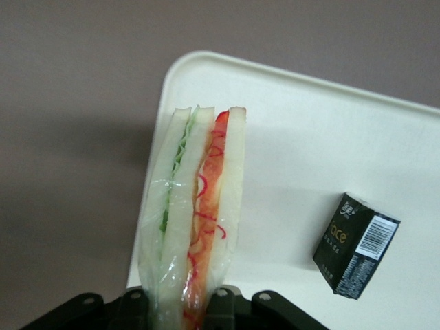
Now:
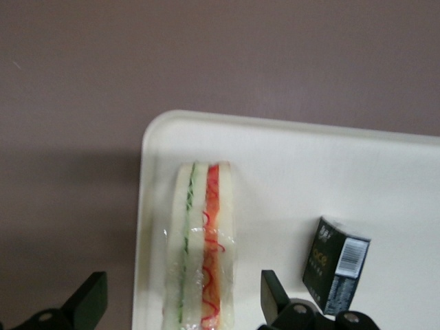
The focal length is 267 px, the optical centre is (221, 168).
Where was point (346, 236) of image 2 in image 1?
[374, 214]
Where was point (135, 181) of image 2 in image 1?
[149, 125]
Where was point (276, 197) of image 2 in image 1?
[299, 164]
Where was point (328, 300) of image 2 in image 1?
[342, 279]
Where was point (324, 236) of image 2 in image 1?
[347, 212]
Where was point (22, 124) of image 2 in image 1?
[35, 44]
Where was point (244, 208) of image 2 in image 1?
[263, 171]
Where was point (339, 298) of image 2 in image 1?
[354, 279]
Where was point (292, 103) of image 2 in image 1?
[335, 61]
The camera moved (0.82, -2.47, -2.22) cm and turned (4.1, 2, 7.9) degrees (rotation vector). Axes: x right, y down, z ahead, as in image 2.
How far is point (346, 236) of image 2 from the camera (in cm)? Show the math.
In image 1: (374, 214)
Lens distortion: small
Without the rotation = (374, 214) rotated by (-4.1, -2, -7.9) degrees = (370, 212)
Parallax in x = 370 - 346 = 24 px
Pixels from centre = 370 - 221 = 149 px
Depth = (focal length * move right - pixels from centre * move ahead) / parallax = (267 * 0.82 - 149 * (-2.22)) / 24 = (218.94 - (-330.78)) / 24 = 549.72 / 24 = 22.9 cm
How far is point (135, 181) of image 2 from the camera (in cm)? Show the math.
In image 1: (149, 125)
Lens distortion: small
Without the rotation = (149, 125) rotated by (-4.1, -2, -7.9) degrees = (136, 155)
Parallax in y = 155 - 181 = -26 px
Pixels from centre = 155 - 168 = -13 px
Depth = (focal length * move down - pixels from centre * move ahead) / parallax = (267 * (-2.47) - (-13) * (-2.22)) / (-26) = (-659.49 - 28.86) / (-26) = -688.35 / (-26) = 26.5 cm
